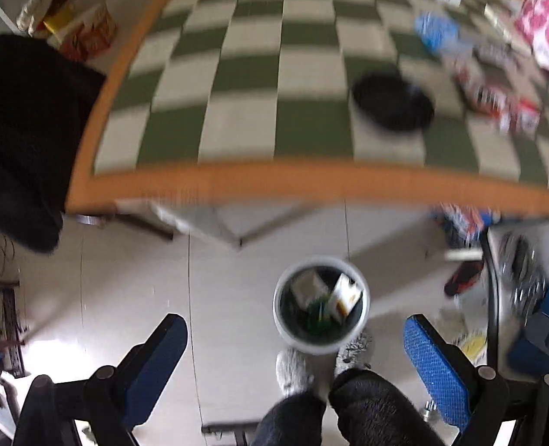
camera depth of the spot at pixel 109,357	89.2 centimetres
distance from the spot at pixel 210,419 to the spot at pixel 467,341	103.2 centimetres
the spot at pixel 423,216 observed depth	93.8 centimetres
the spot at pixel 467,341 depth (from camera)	70.9 centimetres
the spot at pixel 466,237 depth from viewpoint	76.7 centimetres
